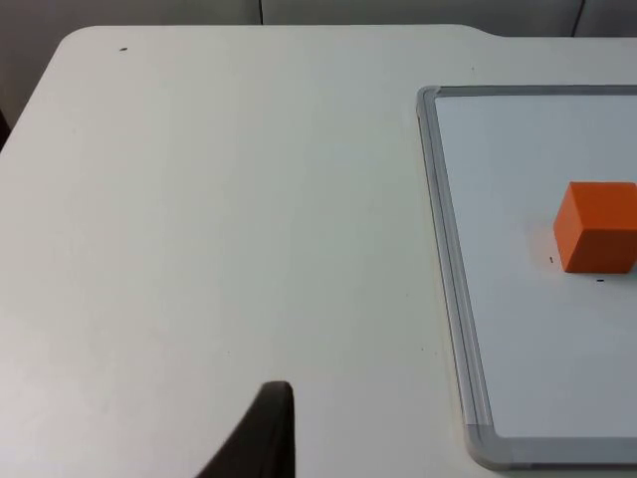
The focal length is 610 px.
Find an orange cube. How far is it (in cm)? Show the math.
Location: (597, 227)
Endpoints: (595, 181), (595, 273)
Size in the image = 273 − 181 = 92 px
Real size ≈ 7.0 cm
Depth = focal length × real size ÷ size in the image = 610 × 7.0 ÷ 92 = 46.4 cm
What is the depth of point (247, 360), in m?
0.44
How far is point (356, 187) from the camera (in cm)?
55.5
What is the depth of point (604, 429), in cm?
39.9
